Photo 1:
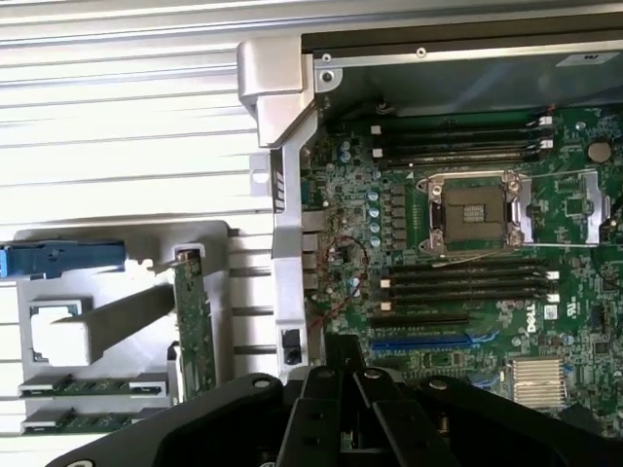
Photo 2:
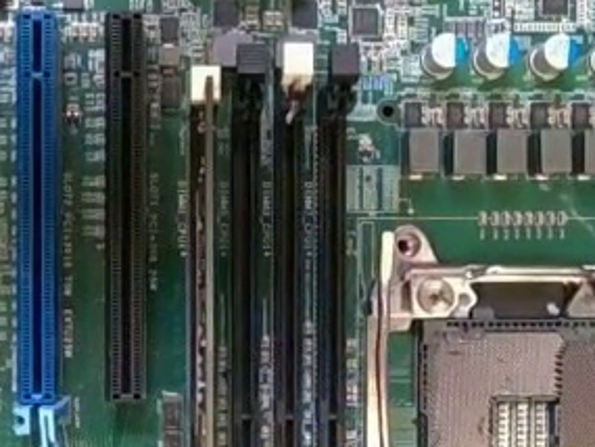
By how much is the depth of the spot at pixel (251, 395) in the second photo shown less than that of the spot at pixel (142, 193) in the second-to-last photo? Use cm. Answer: 19.1
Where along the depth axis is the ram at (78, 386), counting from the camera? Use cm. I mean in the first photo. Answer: 37.2
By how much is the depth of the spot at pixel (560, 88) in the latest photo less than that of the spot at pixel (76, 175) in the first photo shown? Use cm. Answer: 17.1
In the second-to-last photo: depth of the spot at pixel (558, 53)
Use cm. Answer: 21.5
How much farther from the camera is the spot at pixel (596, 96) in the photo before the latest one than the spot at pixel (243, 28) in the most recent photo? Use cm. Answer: 11.3
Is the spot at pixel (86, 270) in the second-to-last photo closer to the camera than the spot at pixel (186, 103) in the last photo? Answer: No.
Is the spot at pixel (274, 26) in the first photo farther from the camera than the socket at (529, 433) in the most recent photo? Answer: Yes.
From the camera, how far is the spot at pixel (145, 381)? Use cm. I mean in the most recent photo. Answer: 19.1
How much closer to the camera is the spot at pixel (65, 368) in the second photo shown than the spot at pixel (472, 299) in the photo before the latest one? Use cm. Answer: 16.3
